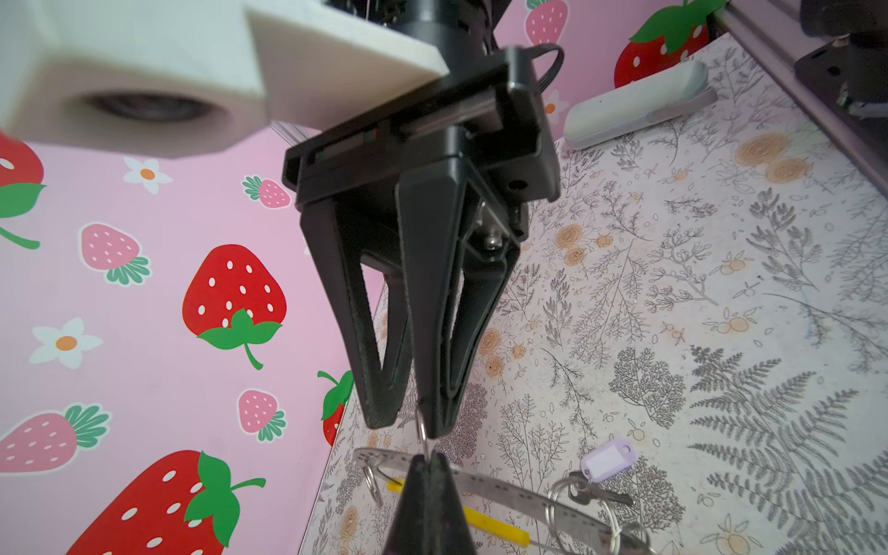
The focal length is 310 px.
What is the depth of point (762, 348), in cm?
24.9
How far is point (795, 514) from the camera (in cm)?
19.9
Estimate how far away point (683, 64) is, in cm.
40.6
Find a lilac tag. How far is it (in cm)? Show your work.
Location: (615, 455)
Edges: (583, 473), (633, 446)
Apparent size = √((633 − 583)² + (473 − 446)²) = 57 px
Actual size ≈ 4.9 cm
Distance = focal length × actual size ÷ apparent size = 310 × 4.9 ÷ 57 = 26.6 cm
